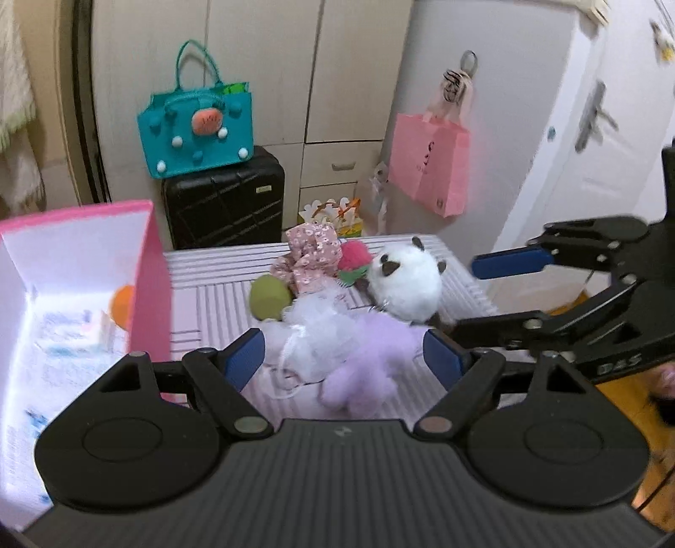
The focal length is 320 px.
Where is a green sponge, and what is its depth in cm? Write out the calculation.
Position in the image: (270, 295)
Endpoints: (256, 318), (279, 280)
Span in pixels = sqrt((279 - 256)**2 + (318 - 280)**2) = 44 px
Physical span ~ 4.2 cm
Depth = focal length * physical span / span in pixels = 320 * 4.2 / 44 = 30.5 cm
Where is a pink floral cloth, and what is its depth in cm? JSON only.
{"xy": [315, 256], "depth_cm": 26.1}
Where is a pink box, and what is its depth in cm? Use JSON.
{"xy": [76, 267], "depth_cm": 23.5}
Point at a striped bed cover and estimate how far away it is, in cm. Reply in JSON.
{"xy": [209, 280], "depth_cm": 31.9}
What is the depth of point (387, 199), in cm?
120.0
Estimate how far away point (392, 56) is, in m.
0.945
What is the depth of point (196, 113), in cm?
62.1
